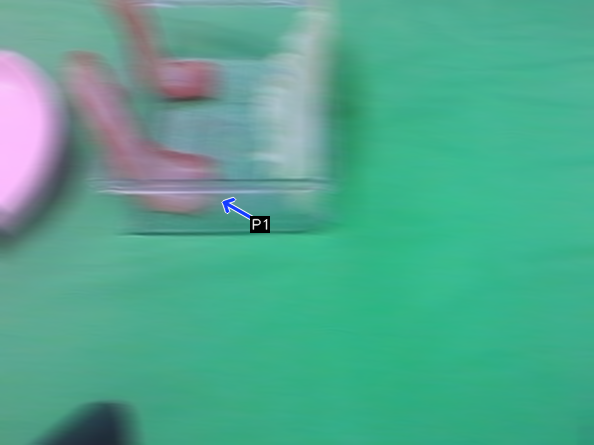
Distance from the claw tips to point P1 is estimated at 34.4 centimeters.
